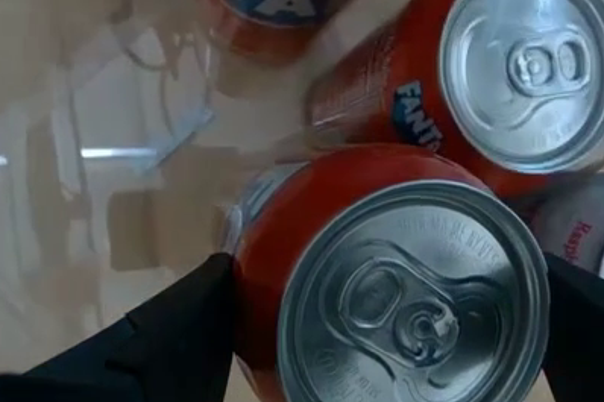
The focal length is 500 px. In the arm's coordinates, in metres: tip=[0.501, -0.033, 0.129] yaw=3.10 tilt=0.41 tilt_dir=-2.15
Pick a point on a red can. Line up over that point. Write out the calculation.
Red can: at (413, 313)
Spot straight below the gripper: (374, 272)
Error right in the picture: about 0.000 m
Error up in the picture: about -0.003 m
Picture right, in the arm's axes = (cos(yaw), sin(yaw)) = (cos(3.10), sin(3.10)) = (-0.999, 0.042)
Picture up, in the arm's axes = (-sin(yaw), cos(yaw)) = (-0.042, -0.999)
Move = error right * picture right + error up * picture up = 0.000 * (-0.999, 0.042) + (-0.003) * (-0.042, -0.999) = (0.000, 0.003) m
Target = tip + move = (0.501, -0.033) + (0.000, 0.003) = (0.501, -0.030) m
Length of the move = sqrt(0.000^2 + 0.003^2) = 0.003 m
Lined up before moving (within 0.02 m)? 0.003 < 0.02, so yes
